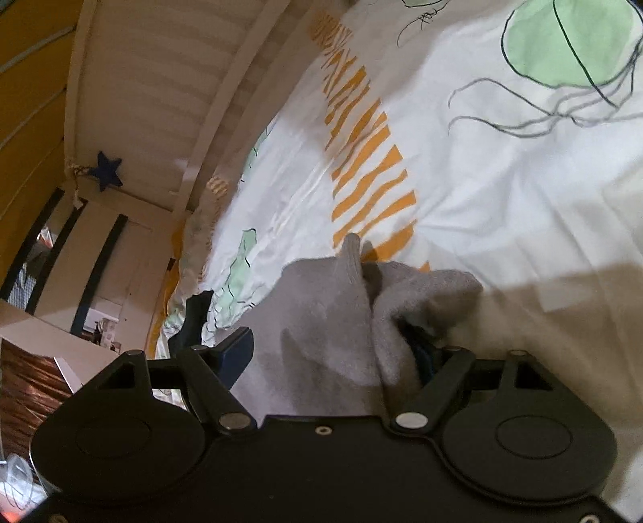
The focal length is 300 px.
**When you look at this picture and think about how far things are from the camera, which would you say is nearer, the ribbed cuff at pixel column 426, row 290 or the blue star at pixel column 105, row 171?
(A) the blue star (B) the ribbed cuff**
B

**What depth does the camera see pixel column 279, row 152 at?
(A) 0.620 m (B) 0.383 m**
A

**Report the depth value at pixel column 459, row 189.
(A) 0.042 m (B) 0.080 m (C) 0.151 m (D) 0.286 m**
C

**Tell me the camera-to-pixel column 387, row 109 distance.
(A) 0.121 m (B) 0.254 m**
B

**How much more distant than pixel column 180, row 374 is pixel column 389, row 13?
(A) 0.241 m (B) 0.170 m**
A

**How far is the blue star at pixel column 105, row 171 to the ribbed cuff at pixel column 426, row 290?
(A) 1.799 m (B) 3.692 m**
A

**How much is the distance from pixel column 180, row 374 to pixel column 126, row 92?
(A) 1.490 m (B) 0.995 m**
A

